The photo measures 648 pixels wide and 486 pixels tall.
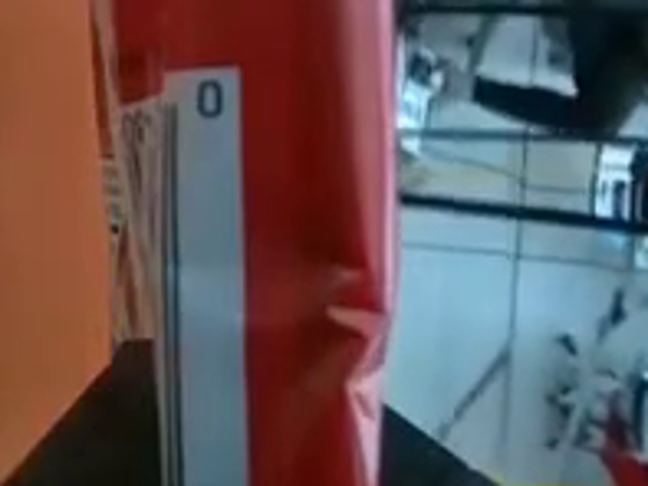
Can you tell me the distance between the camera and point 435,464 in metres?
0.08

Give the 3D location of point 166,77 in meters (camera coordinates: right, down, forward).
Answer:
(-0.010, -0.011, 0.069)

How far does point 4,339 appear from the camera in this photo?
0.803 feet

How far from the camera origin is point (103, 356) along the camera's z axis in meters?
0.25

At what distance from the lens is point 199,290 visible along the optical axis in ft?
0.22

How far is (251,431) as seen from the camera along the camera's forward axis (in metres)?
0.07

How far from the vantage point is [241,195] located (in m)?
0.07

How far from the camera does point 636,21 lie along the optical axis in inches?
107.83

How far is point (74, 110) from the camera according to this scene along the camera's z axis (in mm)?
229

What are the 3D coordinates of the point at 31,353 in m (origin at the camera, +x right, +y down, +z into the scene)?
(-0.069, 0.026, 0.246)

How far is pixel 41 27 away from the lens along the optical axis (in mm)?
217

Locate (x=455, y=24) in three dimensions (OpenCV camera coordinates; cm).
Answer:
(33.5, -58.9, 298.9)
